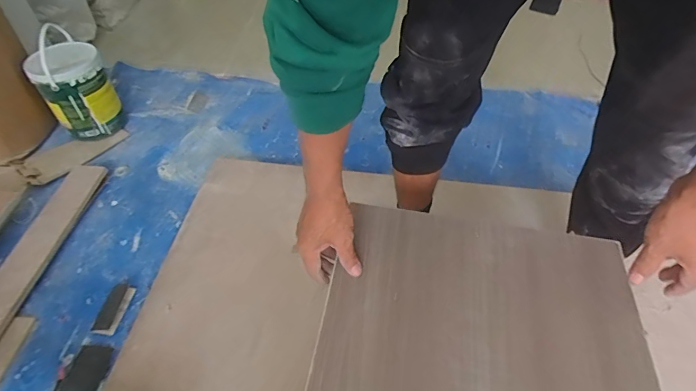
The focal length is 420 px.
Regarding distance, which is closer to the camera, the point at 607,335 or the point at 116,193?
the point at 607,335

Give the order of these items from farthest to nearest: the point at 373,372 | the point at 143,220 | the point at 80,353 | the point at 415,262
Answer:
the point at 143,220
the point at 80,353
the point at 415,262
the point at 373,372

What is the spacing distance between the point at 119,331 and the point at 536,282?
765 mm

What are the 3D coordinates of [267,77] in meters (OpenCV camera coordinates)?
(-0.271, -0.399, 1.423)

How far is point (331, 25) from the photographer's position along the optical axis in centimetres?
34.8

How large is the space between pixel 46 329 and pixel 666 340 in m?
1.19

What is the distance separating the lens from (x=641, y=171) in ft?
2.06

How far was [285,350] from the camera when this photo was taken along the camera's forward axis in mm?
794

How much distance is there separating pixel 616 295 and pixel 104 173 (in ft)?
3.64

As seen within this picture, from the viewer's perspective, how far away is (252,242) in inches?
37.26

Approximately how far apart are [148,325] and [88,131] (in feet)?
2.06

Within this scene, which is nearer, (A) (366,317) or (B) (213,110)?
(A) (366,317)

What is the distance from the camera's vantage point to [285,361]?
0.78 m

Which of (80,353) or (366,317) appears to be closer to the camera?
(366,317)

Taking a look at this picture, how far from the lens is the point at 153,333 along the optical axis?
2.594ft

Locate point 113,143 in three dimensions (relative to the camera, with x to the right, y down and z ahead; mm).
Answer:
(-644, -143, 1157)

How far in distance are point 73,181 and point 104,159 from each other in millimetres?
93

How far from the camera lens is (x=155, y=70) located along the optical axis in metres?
1.38

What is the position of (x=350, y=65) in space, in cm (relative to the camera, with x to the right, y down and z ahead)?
(0.2, -11.7, 37.6)

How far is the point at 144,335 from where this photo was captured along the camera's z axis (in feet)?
2.59

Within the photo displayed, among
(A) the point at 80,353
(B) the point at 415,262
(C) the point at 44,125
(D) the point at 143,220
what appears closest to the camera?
(B) the point at 415,262

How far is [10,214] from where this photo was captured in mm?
964
